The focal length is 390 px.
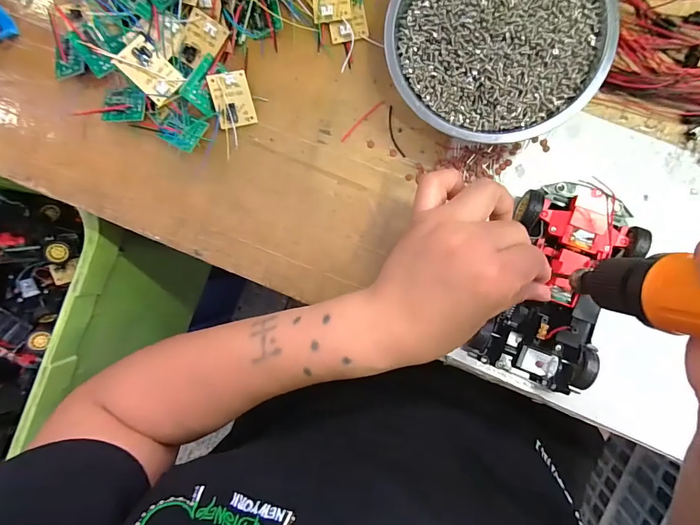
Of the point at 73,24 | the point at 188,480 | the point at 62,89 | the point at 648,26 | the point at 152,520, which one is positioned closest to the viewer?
the point at 152,520

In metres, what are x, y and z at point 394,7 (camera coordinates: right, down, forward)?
(0.031, -0.175, 0.270)

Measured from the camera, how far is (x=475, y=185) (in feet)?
0.75

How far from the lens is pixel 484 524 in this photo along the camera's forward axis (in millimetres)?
216

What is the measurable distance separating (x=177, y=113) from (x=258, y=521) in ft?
0.97

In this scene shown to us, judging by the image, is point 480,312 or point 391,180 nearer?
point 480,312

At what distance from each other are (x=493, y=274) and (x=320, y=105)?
0.670ft

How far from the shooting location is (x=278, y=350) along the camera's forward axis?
0.24 m

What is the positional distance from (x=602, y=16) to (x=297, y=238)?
26.1cm

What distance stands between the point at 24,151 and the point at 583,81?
45.3 centimetres

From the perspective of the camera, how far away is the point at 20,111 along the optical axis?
35.5cm

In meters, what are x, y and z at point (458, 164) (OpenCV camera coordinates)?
(0.084, -0.076, 0.301)

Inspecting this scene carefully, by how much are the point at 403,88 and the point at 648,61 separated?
189 millimetres

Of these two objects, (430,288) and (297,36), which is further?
(297,36)

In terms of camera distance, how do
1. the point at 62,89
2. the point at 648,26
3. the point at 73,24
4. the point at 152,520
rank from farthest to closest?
1. the point at 62,89
2. the point at 73,24
3. the point at 648,26
4. the point at 152,520

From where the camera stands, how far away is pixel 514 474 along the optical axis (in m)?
0.28

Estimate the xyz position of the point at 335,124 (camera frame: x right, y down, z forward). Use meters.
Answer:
(-0.011, -0.112, 0.320)

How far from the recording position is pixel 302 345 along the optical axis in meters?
0.24

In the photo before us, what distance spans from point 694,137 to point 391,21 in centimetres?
23.4

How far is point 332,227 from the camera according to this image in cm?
32.0

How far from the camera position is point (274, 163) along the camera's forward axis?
0.32 metres

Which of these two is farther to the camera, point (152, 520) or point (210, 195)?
point (210, 195)

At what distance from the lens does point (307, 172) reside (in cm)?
32.1
